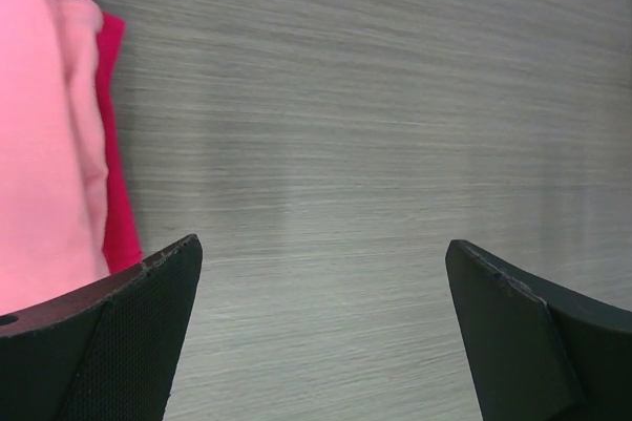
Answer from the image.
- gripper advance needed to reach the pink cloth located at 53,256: 1.0 in.
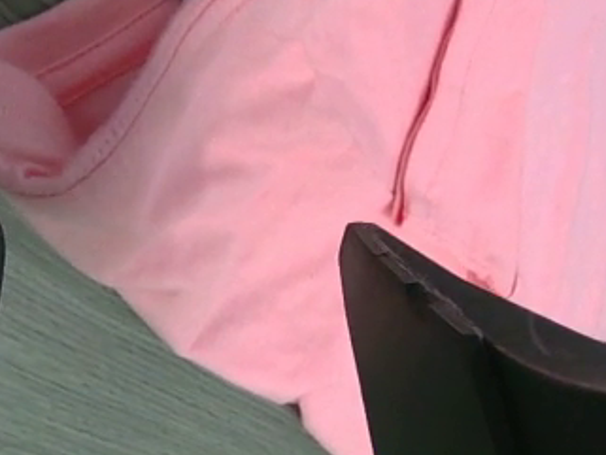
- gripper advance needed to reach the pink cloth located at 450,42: 4.4 in.
